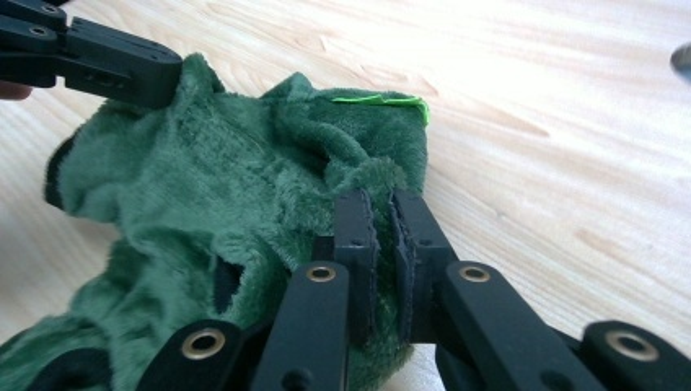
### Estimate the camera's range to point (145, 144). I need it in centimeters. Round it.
15

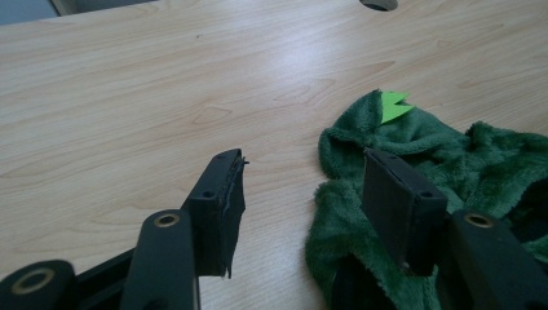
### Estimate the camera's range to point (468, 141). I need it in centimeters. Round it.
20

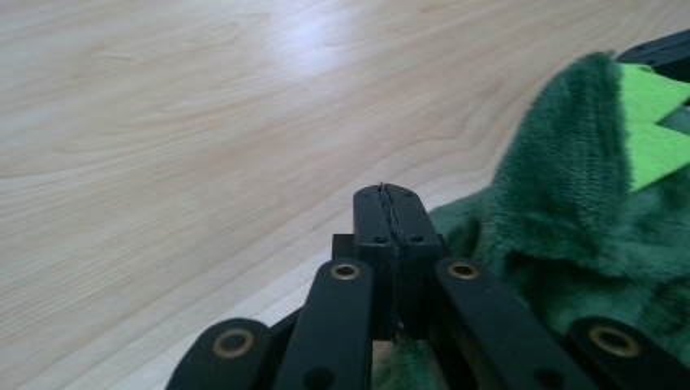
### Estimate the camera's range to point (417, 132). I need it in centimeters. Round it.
21

